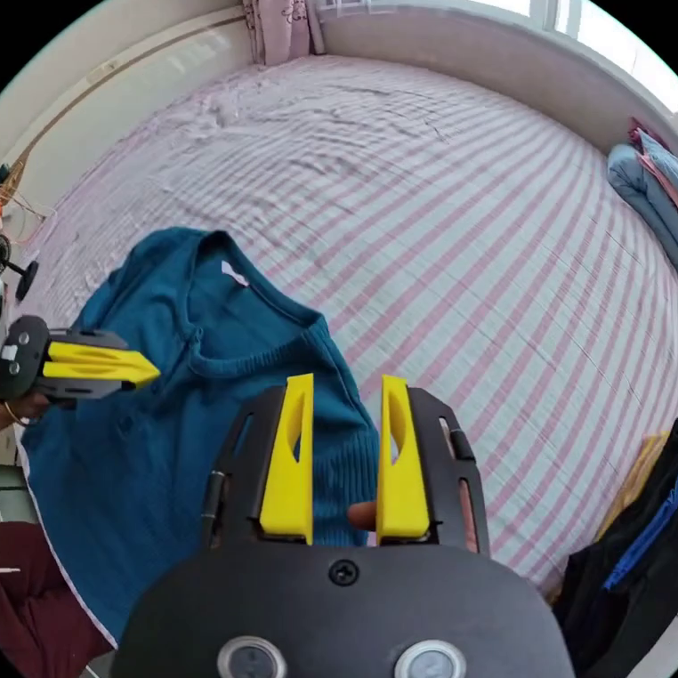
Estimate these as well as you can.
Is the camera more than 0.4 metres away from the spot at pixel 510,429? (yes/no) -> no
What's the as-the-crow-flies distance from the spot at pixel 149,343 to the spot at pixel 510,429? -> The spot at pixel 149,343 and the spot at pixel 510,429 sit about 0.487 metres from each other.
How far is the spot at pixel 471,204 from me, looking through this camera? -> The estimated depth of the spot at pixel 471,204 from the camera is 0.344 metres.
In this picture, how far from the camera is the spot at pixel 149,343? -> The spot at pixel 149,343 sits 0.306 metres from the camera.
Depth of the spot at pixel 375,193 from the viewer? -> The spot at pixel 375,193 appears at a camera distance of 0.366 metres.
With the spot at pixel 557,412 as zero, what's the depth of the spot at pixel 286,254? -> Depth-wise, the spot at pixel 286,254 exceeds the spot at pixel 557,412 by 0.111 metres.
